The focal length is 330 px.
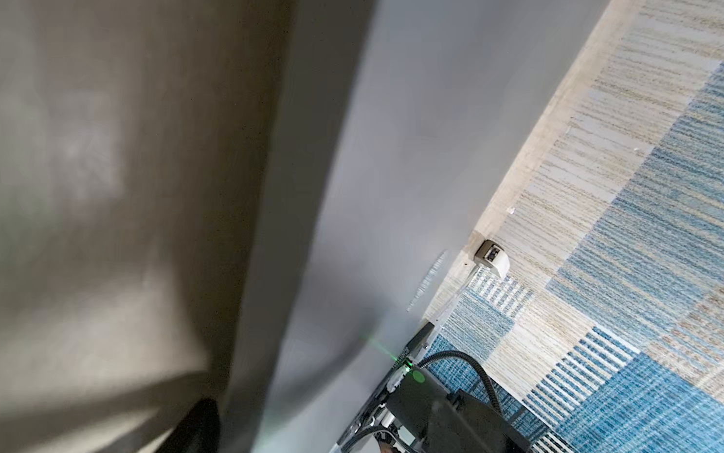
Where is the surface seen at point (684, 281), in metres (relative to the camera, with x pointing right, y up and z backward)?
(0.454, -0.074, -0.508)

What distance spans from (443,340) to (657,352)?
1.116 ft

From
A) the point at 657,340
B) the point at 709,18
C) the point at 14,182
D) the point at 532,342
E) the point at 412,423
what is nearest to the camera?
the point at 14,182

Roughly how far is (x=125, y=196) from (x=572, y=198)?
642 mm

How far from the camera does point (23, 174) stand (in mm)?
34

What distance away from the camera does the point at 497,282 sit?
648 mm

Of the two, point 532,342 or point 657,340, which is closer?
point 657,340

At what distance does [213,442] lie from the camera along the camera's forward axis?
8.4 cm

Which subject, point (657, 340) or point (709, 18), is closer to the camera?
point (709, 18)

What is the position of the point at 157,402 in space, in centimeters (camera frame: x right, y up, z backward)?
(-4.6, -3.7, -6.8)

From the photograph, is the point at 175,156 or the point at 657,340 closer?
the point at 175,156

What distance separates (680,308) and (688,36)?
1.132 ft

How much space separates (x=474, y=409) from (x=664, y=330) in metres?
0.37

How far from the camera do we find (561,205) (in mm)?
575

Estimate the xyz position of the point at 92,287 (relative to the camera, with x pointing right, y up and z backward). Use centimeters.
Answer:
(-3.9, -0.8, -4.4)

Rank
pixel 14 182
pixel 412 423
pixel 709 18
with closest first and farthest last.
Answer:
1. pixel 14 182
2. pixel 412 423
3. pixel 709 18

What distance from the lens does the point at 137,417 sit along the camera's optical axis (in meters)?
0.07

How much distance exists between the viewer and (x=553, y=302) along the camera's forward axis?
0.60 metres

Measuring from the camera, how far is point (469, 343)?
0.70 metres

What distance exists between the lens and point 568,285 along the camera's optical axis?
58.8 centimetres

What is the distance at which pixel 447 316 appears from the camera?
0.70 metres

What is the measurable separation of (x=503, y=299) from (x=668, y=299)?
222 mm

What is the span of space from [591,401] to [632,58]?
0.52 m
